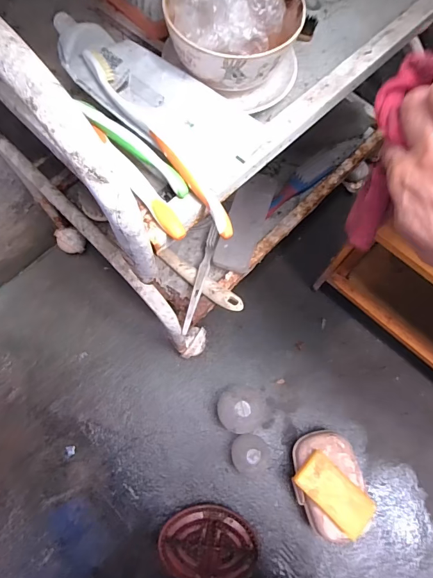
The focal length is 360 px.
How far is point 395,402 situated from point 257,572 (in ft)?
1.15

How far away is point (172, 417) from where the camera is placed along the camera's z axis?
615 millimetres

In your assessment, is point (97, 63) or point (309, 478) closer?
point (97, 63)

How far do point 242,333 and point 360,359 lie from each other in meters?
0.22

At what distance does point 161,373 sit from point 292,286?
0.29 metres

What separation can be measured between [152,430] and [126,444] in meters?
0.05

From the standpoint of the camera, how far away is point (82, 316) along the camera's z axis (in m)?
0.67

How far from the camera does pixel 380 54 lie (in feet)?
0.99

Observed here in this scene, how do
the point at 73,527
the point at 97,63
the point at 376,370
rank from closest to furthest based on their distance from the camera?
1. the point at 97,63
2. the point at 73,527
3. the point at 376,370

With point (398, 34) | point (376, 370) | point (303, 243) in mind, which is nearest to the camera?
point (398, 34)

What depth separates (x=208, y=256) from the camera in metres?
0.53

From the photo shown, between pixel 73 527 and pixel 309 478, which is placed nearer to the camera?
pixel 309 478

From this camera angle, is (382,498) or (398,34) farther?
(382,498)

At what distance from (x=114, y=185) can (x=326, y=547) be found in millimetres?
626

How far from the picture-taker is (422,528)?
1.875 feet

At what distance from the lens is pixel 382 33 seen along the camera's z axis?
0.31 meters

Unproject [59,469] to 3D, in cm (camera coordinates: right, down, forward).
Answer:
(-25.2, 28.9, 58.2)

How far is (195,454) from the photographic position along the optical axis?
59.7 cm

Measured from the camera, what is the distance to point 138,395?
0.63 metres

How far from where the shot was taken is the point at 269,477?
0.59m

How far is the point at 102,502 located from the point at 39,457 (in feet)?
0.41

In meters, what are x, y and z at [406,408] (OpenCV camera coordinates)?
(0.331, 0.208, 0.631)

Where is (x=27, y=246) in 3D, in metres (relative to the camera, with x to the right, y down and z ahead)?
(-0.340, -0.076, 0.650)
